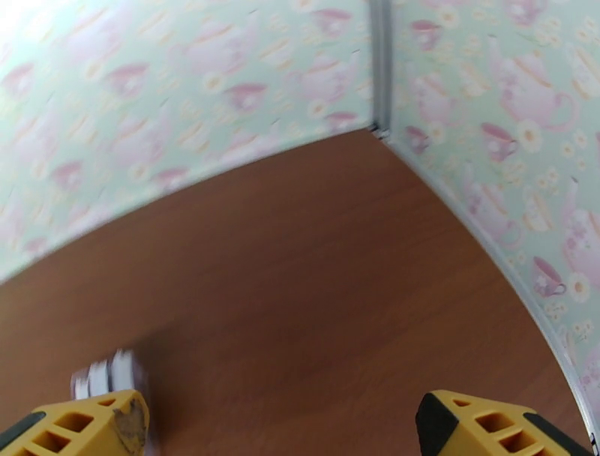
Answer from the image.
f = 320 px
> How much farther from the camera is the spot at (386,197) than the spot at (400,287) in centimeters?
8.6 cm.
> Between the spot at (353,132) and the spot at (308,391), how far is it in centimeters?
42.9 cm.
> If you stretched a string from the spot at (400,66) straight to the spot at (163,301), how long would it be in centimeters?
50.6 cm.
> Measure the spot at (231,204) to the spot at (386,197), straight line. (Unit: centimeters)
21.6 cm.
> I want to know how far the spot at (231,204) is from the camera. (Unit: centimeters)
44.0 cm.
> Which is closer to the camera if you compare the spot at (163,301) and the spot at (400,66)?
The spot at (163,301).
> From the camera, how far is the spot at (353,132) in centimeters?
52.4 cm.
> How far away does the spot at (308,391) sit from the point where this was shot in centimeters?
27.5 cm.
